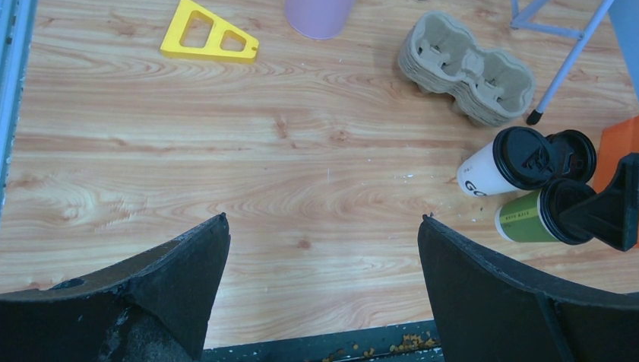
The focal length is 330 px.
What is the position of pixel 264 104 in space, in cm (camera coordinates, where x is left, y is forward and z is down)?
(8.0, 48.6, -11.2)

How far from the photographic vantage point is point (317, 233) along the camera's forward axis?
0.452 m

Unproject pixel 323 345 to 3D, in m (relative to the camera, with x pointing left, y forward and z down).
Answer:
(-0.005, 0.428, 0.216)

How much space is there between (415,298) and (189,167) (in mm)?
359

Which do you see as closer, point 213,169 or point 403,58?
point 213,169

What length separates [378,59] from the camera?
557 mm

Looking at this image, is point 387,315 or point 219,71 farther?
point 219,71

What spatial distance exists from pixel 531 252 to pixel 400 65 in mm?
370

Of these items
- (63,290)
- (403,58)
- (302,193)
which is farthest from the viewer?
(403,58)

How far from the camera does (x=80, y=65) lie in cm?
44.0

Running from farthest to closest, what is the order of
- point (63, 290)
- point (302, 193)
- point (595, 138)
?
1. point (595, 138)
2. point (302, 193)
3. point (63, 290)

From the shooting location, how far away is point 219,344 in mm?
389

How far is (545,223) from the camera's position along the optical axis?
0.419 metres

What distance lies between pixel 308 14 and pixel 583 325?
0.527 metres

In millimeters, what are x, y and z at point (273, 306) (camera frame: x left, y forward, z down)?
(57, 414, 159)

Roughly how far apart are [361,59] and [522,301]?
532 millimetres

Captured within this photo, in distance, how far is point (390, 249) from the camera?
470 millimetres

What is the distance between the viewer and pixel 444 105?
564 millimetres

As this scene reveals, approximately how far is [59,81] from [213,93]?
18.9 centimetres

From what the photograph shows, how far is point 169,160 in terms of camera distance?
43.3cm

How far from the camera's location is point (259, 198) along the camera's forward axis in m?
0.447

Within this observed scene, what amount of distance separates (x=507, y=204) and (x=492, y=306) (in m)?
0.492

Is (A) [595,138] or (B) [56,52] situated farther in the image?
(A) [595,138]
